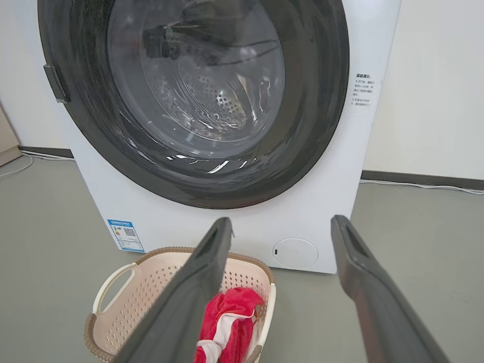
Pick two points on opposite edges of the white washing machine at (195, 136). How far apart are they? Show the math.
Real span ≈ 61.2 cm
Edges: (66, 136), (368, 136)
Apparent span = 368 − 66 = 302 px
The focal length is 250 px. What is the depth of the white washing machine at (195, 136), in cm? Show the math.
Distance from the camera = focal length × real span ÷ apparent span = 250 × 61.2 ÷ 302 = 50.7 cm
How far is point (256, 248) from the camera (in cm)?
64.4
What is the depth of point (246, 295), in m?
0.502
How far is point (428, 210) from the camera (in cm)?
93.7
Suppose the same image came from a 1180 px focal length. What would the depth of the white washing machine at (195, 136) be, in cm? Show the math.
Distance from the camera = focal length × real span ÷ apparent span = 1180 × 61.2 ÷ 302 = 239.1 cm
